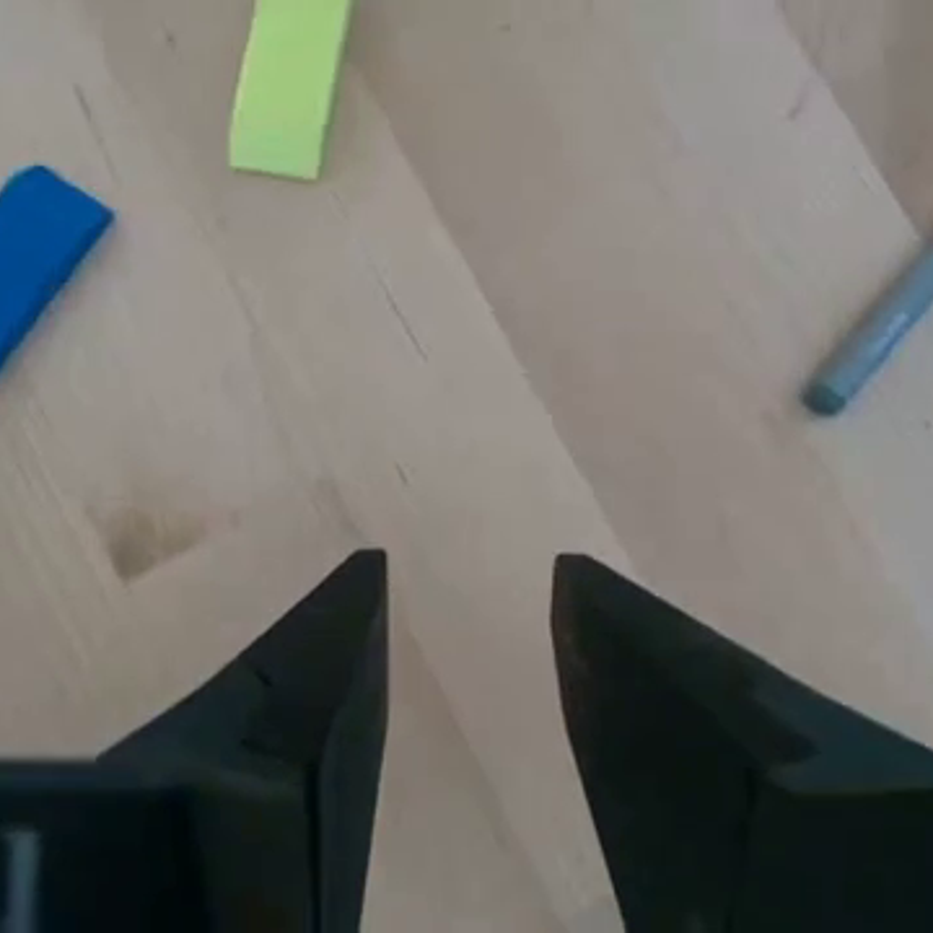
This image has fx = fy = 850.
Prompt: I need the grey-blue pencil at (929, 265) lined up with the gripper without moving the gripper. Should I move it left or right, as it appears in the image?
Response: left

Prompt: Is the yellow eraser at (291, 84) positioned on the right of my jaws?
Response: no

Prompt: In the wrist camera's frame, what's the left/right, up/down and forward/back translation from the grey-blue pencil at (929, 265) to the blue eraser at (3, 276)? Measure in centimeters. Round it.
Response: left 20 cm, down 0 cm and back 0 cm

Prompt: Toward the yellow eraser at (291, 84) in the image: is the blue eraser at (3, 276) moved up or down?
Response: up

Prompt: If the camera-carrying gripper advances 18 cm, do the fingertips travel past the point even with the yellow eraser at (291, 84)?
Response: yes

